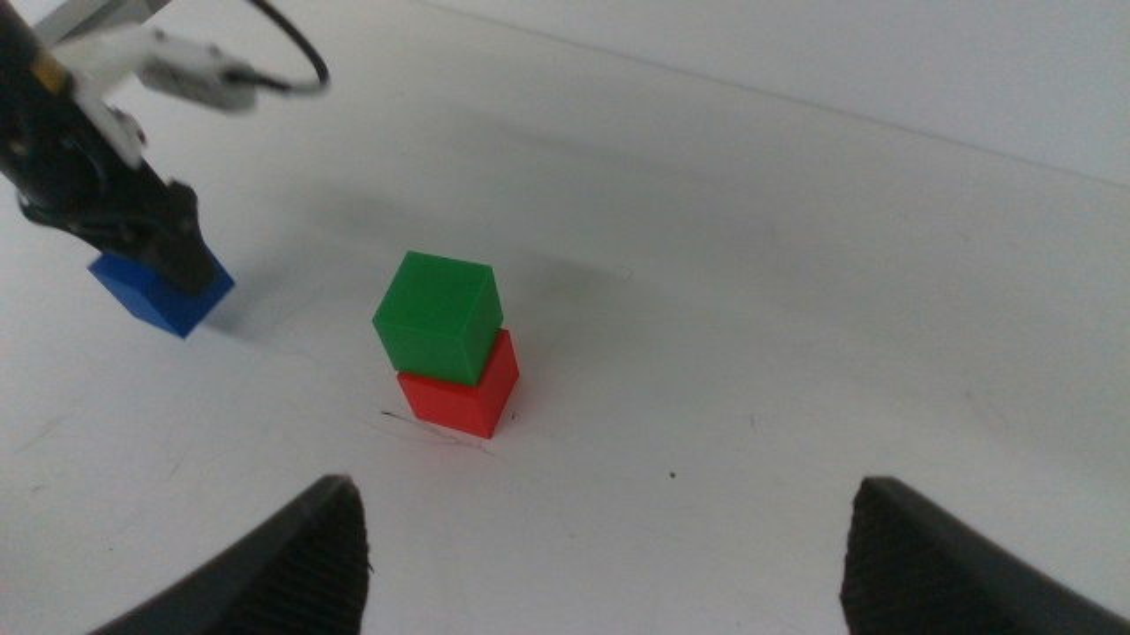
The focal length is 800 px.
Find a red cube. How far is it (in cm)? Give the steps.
Position in the image: (463, 392)
Edges: (415, 417), (517, 374)
Size in the image = sqrt((517 - 415)^2 + (417 - 374)^2) = 111 px
Physical size: about 6.7 cm
Depth = focal length * physical size / size in the image = 800 * 6.7 / 111 = 48.3 cm
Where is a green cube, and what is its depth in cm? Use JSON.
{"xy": [438, 314], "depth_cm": 41.1}
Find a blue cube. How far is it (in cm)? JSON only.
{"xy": [165, 286], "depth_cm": 48.1}
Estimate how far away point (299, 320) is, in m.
0.55
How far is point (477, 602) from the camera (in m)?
0.42
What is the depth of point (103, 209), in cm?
41.7
